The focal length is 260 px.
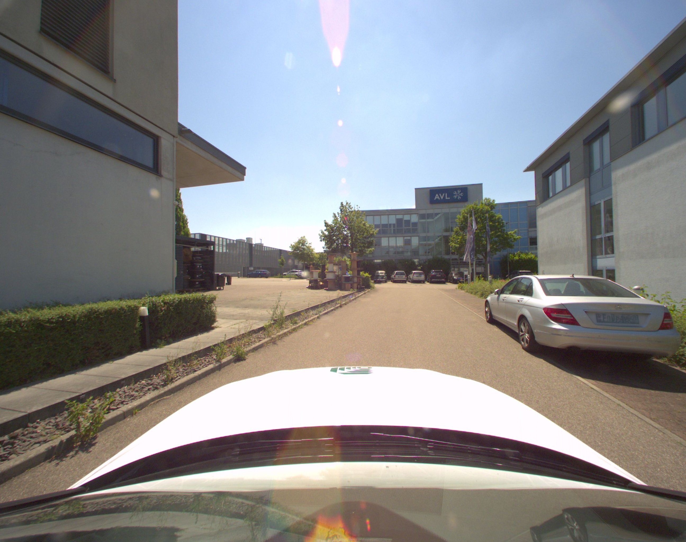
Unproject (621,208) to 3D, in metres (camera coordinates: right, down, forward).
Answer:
(11.60, -2.54, 10.89)

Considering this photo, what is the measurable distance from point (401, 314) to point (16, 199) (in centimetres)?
918

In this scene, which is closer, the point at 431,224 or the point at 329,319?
the point at 329,319

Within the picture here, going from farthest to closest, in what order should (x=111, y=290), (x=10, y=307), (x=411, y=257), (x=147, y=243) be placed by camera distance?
(x=411, y=257), (x=147, y=243), (x=111, y=290), (x=10, y=307)

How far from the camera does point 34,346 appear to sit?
319 cm

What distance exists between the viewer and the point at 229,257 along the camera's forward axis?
61414 mm

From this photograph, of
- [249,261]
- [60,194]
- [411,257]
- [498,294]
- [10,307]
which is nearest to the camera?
[10,307]

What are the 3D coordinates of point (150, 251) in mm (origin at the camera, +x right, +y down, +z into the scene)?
(-4505, -397, 5859)

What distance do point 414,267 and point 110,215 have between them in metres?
35.0

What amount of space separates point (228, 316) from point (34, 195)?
16.0 feet

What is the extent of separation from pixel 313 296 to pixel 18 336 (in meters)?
11.6

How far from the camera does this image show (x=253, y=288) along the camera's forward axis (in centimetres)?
2108

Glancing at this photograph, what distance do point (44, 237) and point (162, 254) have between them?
2.06 meters

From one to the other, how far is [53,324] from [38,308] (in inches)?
49.6

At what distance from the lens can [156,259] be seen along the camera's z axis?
5993 millimetres

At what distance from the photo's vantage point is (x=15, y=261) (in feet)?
12.6

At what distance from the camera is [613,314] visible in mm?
3813

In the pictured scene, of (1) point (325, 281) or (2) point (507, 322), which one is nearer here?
(2) point (507, 322)

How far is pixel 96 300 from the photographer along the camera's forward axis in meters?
4.85

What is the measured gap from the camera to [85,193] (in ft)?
15.4

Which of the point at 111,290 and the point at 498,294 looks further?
the point at 498,294

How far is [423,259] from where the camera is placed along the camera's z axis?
1713 inches

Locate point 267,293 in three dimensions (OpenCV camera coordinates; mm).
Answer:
(-5188, 1546, 16549)
